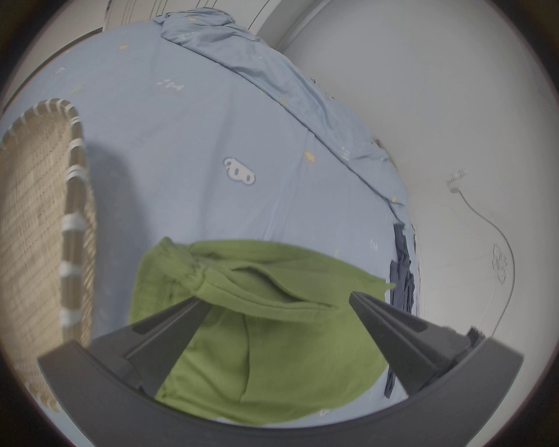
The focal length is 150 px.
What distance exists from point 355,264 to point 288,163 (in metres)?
0.261

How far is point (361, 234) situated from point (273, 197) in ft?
0.885

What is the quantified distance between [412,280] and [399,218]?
308 mm

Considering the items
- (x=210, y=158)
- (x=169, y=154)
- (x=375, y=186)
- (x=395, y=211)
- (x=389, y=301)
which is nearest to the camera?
(x=169, y=154)

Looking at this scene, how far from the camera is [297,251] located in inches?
7.96

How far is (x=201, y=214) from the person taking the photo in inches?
6.30

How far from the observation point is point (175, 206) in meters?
0.145

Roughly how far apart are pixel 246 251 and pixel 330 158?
0.359 meters

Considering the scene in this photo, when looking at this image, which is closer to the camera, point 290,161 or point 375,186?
point 290,161

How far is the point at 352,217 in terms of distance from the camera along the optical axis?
35.8 centimetres

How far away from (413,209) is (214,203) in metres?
1.348

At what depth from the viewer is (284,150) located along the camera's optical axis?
0.916 feet

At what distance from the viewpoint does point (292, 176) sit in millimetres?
267

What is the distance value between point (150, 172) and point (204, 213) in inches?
3.30

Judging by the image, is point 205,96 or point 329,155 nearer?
point 205,96

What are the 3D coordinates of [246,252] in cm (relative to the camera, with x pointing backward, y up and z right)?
(-16.2, -3.1, -3.7)

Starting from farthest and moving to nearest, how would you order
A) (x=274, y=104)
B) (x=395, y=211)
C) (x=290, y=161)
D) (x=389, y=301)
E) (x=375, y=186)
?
(x=395, y=211), (x=375, y=186), (x=389, y=301), (x=274, y=104), (x=290, y=161)

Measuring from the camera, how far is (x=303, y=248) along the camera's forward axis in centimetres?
20.8

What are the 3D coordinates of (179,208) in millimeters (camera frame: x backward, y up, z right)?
(-147, 17, -111)

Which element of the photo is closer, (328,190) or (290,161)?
(290,161)

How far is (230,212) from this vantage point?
7.14 inches

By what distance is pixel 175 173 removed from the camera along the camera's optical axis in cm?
15.3

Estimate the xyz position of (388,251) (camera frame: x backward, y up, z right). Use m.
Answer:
(-0.462, -0.099, 0.392)
